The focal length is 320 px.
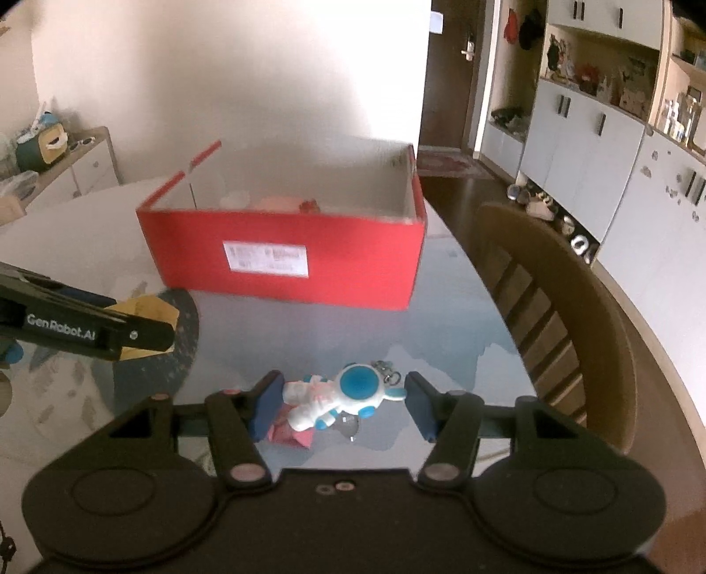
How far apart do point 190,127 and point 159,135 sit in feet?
0.448

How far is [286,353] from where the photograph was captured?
0.942ft

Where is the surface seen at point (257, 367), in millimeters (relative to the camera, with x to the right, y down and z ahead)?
(-77, 58, 276)

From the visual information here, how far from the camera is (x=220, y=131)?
1.079 meters

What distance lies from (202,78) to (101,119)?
1.538 ft

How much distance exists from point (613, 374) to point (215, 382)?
38.8 cm

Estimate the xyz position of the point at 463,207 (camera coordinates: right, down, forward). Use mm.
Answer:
(792, -624, 2035)

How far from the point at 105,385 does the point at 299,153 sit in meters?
0.372

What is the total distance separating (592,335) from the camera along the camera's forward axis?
0.302 metres

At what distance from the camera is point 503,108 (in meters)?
2.326

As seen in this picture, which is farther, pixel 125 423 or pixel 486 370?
pixel 486 370

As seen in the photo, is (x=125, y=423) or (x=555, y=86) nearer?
(x=125, y=423)

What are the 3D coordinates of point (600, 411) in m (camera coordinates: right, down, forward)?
(0.261, 0.113, 0.246)

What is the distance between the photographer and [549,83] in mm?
1548

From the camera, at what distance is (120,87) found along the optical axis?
0.834 meters

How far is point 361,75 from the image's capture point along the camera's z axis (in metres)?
1.005

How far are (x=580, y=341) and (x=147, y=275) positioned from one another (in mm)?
544

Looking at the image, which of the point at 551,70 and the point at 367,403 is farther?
the point at 551,70

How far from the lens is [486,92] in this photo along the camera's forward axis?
2.234 metres

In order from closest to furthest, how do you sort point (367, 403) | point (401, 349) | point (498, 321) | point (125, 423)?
1. point (125, 423)
2. point (367, 403)
3. point (401, 349)
4. point (498, 321)

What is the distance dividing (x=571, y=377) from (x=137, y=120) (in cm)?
149.7

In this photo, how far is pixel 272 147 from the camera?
0.413 m

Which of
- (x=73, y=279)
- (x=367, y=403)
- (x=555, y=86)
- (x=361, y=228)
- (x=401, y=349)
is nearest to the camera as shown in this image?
(x=367, y=403)
